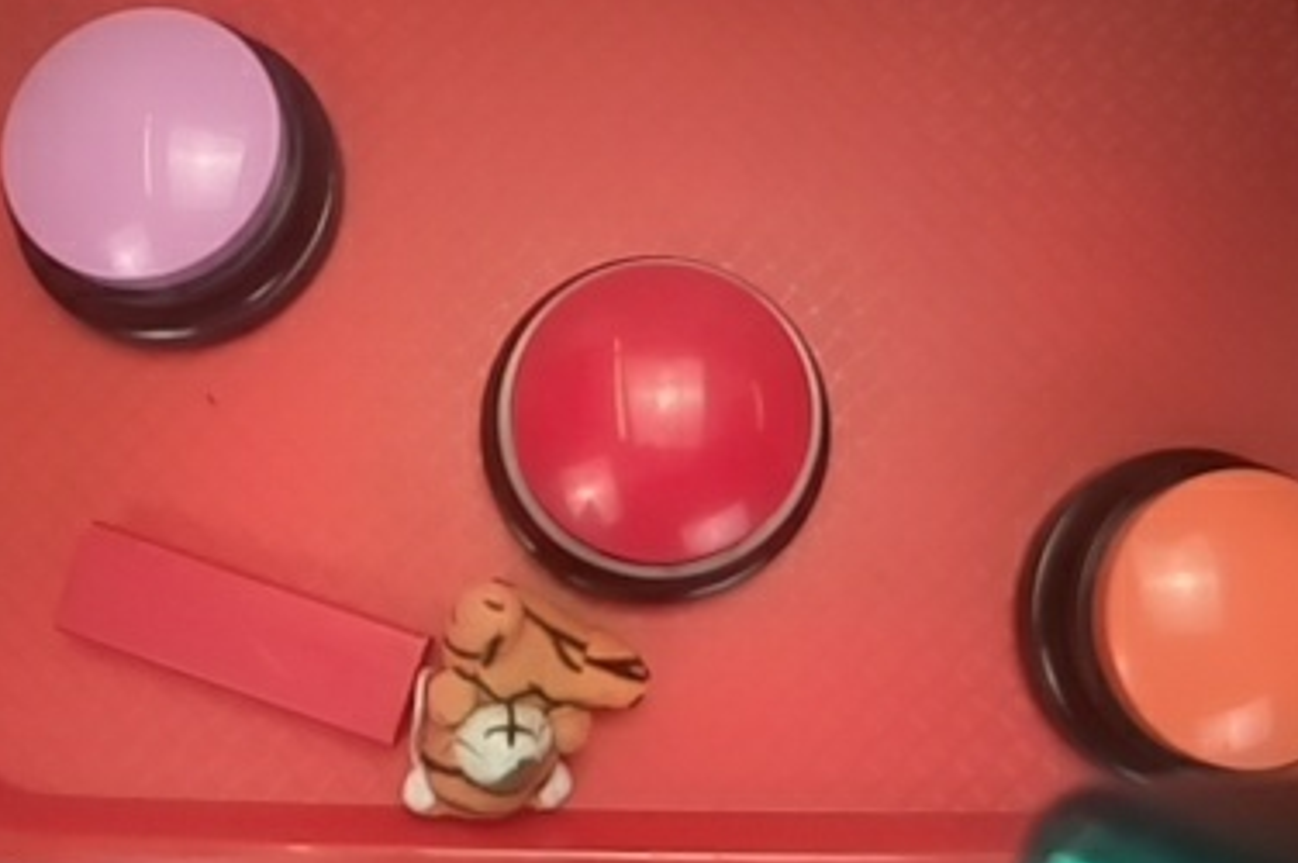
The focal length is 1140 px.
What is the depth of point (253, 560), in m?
0.291
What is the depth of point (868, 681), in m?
0.289
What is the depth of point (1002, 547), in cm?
29.2
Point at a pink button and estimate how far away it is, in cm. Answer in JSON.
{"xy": [146, 132], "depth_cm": 26.7}
